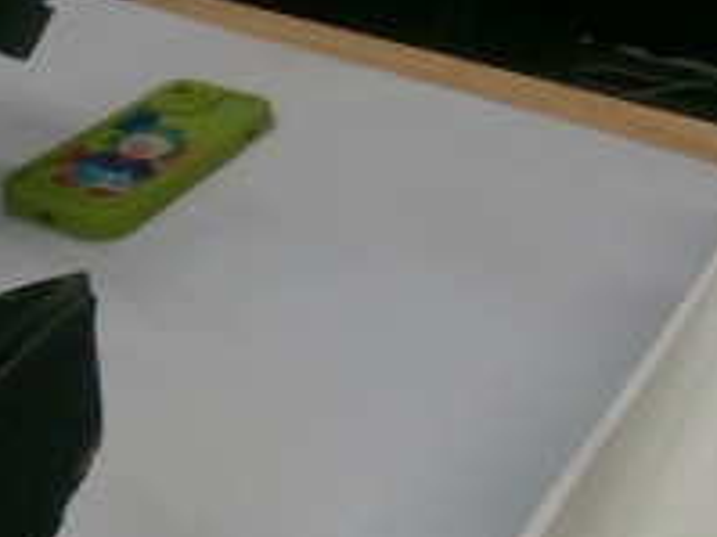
i need the depth for point x=560, y=394
(Unit: centimeters) Roughly is fine. Answer in a sentence. It's about 28 centimeters away.
i need the depth for point x=405, y=225
(Unit: centimeters) Roughly is fine. Answer in a sentence. It's about 37 centimeters away.
i need the depth for the green phone case located at x=138, y=160
(Unit: centimeters) Roughly is fine. Answer in a sentence. It's about 40 centimeters away.
